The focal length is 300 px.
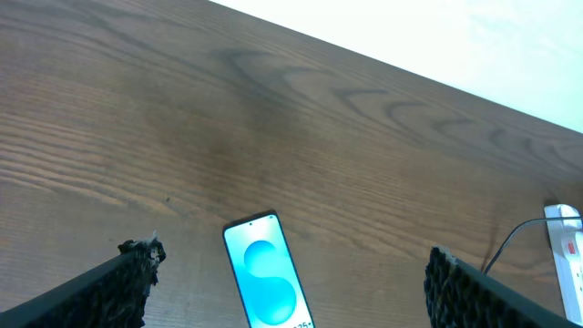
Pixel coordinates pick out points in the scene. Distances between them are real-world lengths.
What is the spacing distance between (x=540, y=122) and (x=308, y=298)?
659 millimetres

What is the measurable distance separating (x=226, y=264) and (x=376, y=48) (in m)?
0.447

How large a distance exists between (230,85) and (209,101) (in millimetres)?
44

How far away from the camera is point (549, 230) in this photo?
54.6cm

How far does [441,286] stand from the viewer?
91mm

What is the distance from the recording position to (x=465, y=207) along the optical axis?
51.2 cm

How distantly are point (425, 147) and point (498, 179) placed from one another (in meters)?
0.168

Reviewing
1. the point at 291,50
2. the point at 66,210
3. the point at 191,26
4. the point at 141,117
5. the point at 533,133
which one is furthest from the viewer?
the point at 533,133

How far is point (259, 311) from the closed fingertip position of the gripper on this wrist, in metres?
0.299

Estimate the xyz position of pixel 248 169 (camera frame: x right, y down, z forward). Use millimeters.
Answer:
(-64, 8, 416)

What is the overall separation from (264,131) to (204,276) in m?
0.214

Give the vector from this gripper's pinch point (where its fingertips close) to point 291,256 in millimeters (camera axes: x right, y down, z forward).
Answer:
(-1, 90, 301)

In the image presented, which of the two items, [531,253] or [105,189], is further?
[531,253]

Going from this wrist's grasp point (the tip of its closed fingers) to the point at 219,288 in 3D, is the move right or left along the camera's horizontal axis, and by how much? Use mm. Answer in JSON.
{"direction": "left", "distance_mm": 89}

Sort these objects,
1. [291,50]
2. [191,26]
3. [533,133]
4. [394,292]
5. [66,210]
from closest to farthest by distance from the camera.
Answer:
[66,210], [394,292], [191,26], [291,50], [533,133]

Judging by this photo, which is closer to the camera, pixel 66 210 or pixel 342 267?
pixel 66 210

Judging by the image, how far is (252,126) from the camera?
441mm

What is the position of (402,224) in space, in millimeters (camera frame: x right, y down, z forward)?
(170, 94, 463)

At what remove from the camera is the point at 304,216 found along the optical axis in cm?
41.9

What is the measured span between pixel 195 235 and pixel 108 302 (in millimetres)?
306

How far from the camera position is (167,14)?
0.458 meters

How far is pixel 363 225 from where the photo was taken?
1.453ft

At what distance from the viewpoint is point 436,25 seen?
476 millimetres

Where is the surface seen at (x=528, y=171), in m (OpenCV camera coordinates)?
(0.476, 0.015, 0.592)

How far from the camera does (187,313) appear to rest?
1.114 feet

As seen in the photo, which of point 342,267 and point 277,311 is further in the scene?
point 342,267

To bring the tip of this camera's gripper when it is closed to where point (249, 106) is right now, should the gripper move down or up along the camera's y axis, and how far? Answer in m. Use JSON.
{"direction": "up", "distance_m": 0.122}
